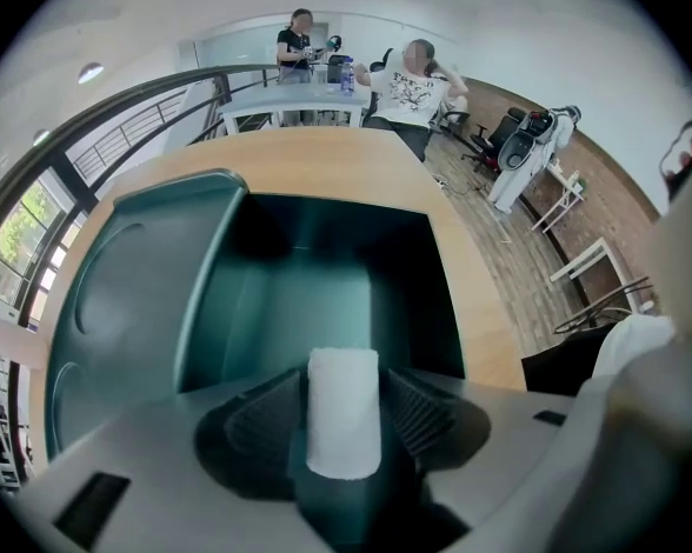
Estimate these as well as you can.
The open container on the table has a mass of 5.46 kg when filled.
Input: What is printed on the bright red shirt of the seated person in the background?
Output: The seated person's shirt is white rather than red, and it bears a dark printed design.
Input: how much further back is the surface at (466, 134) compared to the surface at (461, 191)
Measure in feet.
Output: The additional distance from the camera to the surface at (466, 134), beyond the surface at (461, 191), is 2.7 feet.
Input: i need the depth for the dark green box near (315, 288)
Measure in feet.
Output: From the viewpoint of this photo, the dark green box near (315, 288) is 0.6 feet away.
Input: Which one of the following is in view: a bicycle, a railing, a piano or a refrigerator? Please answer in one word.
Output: Railing
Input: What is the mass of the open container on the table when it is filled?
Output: The open container has a mass of 5.46 kg when filled.
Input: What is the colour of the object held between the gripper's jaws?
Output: The object held between the jaws is white.
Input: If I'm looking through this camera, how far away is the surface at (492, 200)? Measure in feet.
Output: In this image, the depth of the surface at (492, 200) is roughly 5.6 feet.
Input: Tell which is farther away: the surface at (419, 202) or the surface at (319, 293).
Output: Of the surface at (419, 202) and the surface at (319, 293), the camera is farther from the surface at (419, 202).
